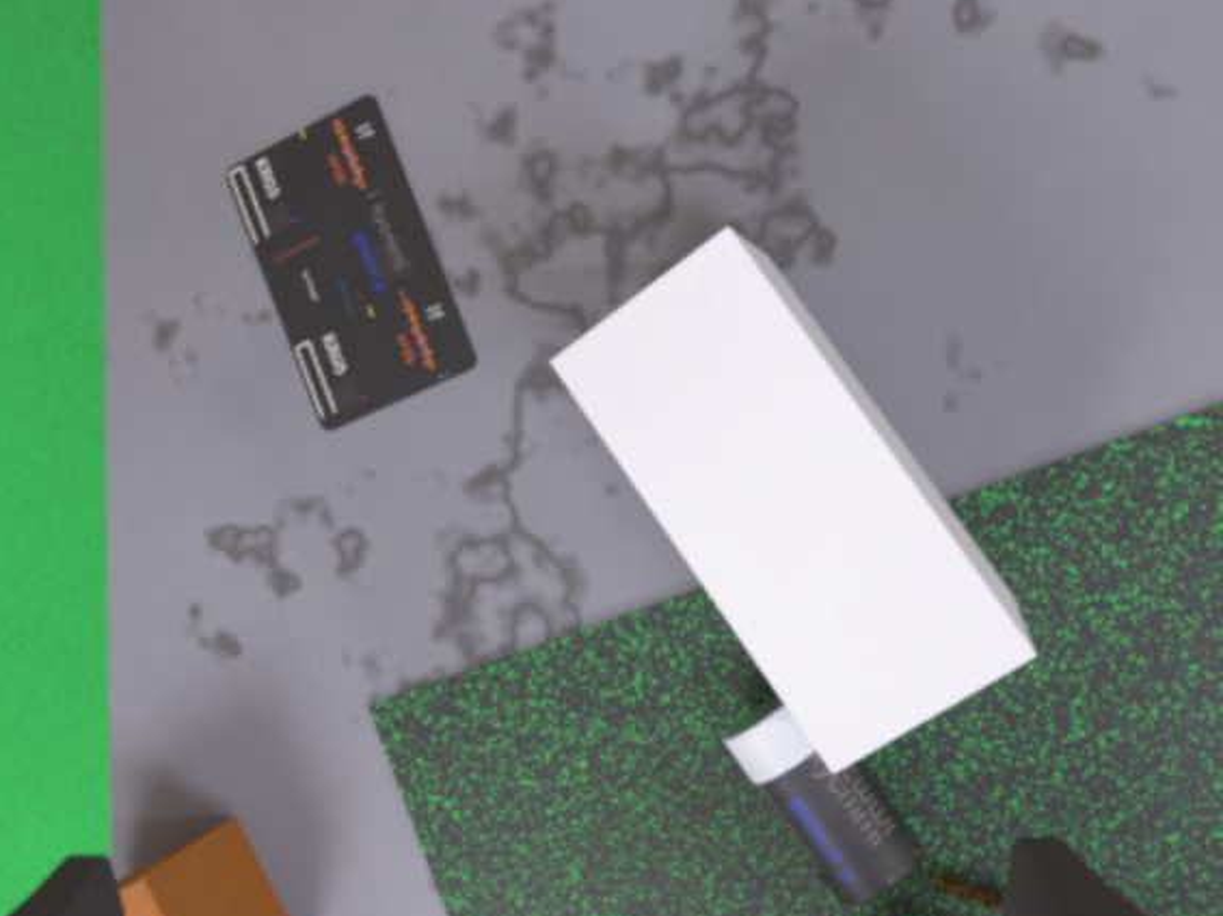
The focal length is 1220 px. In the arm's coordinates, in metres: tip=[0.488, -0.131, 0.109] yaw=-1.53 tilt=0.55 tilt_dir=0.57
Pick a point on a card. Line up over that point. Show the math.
Card: at (351, 264)
Going straight down, the gripper lands at: (747, 617)
Gap right in the image ~ -0.125 m
Gap up in the image ~ 0.087 m
Image right, in the arm's axes = (cos(yaw), sin(yaw)) = (cos(-1.53), sin(-1.53)) = (0.041, -0.999)
Image up, in the arm's axes = (-sin(yaw), cos(yaw)) = (0.999, 0.041)
Move = gap right * image right + gap up * image up = -0.125 * (0.041, -0.999) + 0.087 * (0.999, 0.041) = (0.082, 0.128) m
Target = tip + move = (0.488, -0.131) + (0.082, 0.128) = (0.570, -0.003) m
Length of the move = sqrt(0.082**2 + 0.128**2) = 0.152 m
Lined up before moving (within 0.02 m)? 0.152 >= 0.02, so no
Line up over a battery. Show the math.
Battery: at (826, 806)
Going straight down, the gripper lands at: (747, 617)
Gap right in the image ~ 0.013 m
Gap up in the image ~ -0.055 m
Image right, in the arm's axes = (cos(yaw), sin(yaw)) = (cos(-1.53), sin(-1.53)) = (0.041, -0.999)
Image up, in the arm's axes = (-sin(yaw), cos(yaw)) = (0.999, 0.041)
Move = gap right * image right + gap up * image up = 0.013 * (0.041, -0.999) + (-0.055) * (0.999, 0.041) = (-0.054, -0.015) m
Target = tip + move = (0.488, -0.131) + (-0.054, -0.015) = (0.434, -0.146) m
Length of the move = sqrt((-0.054)**2 + (-0.015)**2) = 0.056 m
Lined up before moving (within 0.02 m)? 0.056 >= 0.02, so no
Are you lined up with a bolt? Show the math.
Bolt: at (969, 893)
Going straight down, the gripper lands at: (747, 617)
Gap right in the image ~ 0.047 m
Gap up in the image ~ -0.081 m
Image right, in the arm's axes = (cos(yaw), sin(yaw)) = (cos(-1.53), sin(-1.53)) = (0.041, -0.999)
Image up, in the arm's axes = (-sin(yaw), cos(yaw)) = (0.999, 0.041)
Move = gap right * image right + gap up * image up = 0.047 * (0.041, -0.999) + (-0.081) * (0.999, 0.041) = (-0.079, -0.050) m
Target = tip + move = (0.488, -0.131) + (-0.079, -0.050) = (0.409, -0.181) m
Length of the move = sqrt((-0.079)**2 + (-0.050)**2) = 0.093 m
Lined up (within 0.02 m)? 0.093 >= 0.02, so no
